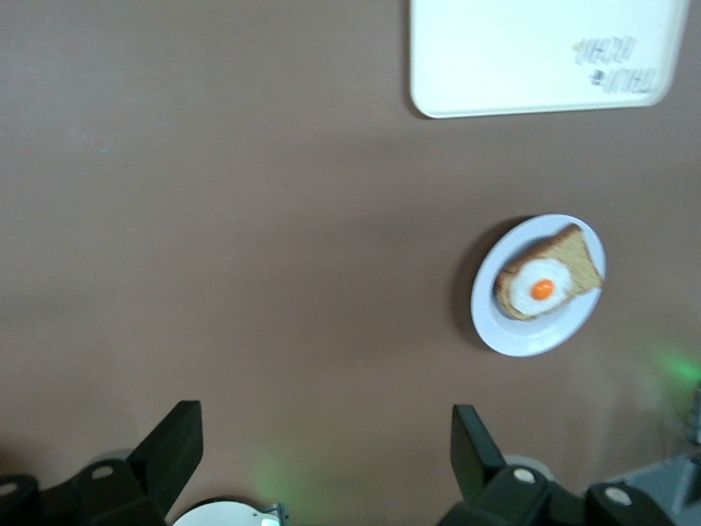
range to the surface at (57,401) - 0.51 metres
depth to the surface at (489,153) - 0.55 metres
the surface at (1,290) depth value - 0.45 metres
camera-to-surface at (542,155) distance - 0.58 metres
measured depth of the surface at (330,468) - 0.66 metres
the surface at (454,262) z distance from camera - 0.60 metres
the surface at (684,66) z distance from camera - 0.59 metres
